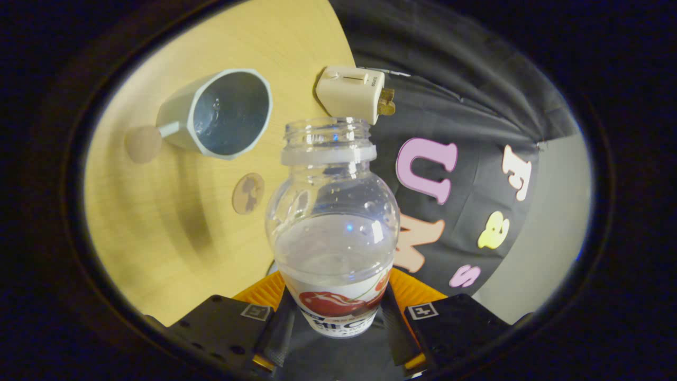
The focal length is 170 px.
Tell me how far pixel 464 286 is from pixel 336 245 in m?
1.23

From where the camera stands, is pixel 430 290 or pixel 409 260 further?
pixel 409 260

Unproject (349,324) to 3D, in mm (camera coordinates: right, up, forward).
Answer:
(5, -102, 89)

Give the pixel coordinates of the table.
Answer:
(158, 237)

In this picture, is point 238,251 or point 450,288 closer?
point 238,251

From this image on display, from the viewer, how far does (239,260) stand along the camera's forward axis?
31.3 cm

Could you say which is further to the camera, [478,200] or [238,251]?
[478,200]

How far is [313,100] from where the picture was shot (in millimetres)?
397

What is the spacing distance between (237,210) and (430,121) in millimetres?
900

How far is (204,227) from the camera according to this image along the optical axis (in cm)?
19.7

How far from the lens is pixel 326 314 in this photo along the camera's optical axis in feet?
0.27

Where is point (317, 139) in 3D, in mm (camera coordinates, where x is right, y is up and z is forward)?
(-11, 29, 71)

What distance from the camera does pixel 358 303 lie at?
3.08 inches

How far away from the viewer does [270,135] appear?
0.984ft

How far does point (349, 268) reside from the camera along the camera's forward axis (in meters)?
0.07

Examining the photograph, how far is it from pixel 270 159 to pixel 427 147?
71.4 centimetres

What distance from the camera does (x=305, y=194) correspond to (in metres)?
0.08

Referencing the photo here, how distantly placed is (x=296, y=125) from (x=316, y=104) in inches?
17.29
